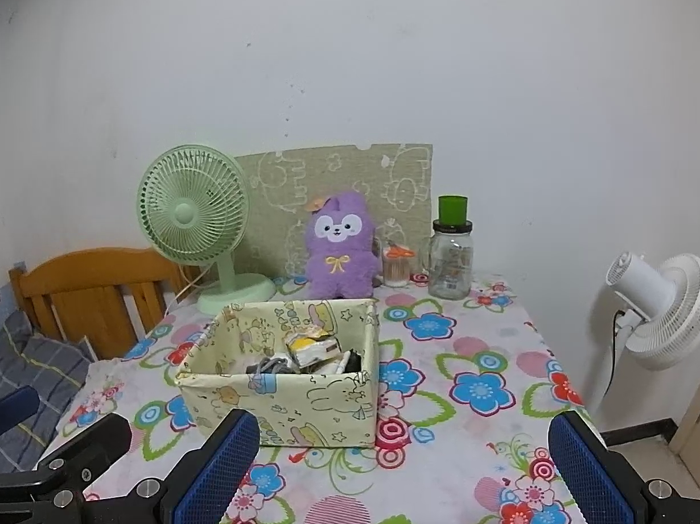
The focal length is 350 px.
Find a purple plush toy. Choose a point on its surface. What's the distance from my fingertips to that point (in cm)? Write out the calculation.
Where the fingertips would meet: pixel (406, 409), depth ~ 12.9 cm
Purple plush toy: pixel (341, 269), depth ~ 63.5 cm
Ahead = object depth - fingertip depth = 63.5 - 12.9 = 50.6 cm
Right of the fingertips ~ -11.5 cm
Down from the fingertips ~ -11.7 cm
Distance = sqrt(ahead**2 + right**2 + down**2) = sqrt(50.6**2 + (-11.5)**2 + (-11.7)**2) = 53.2 cm
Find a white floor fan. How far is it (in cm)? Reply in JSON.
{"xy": [672, 302], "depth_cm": 60.5}
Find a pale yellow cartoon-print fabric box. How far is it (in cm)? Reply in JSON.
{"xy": [296, 410], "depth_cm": 30.8}
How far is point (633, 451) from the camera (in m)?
1.113
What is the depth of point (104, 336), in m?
0.804
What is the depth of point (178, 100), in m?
0.572
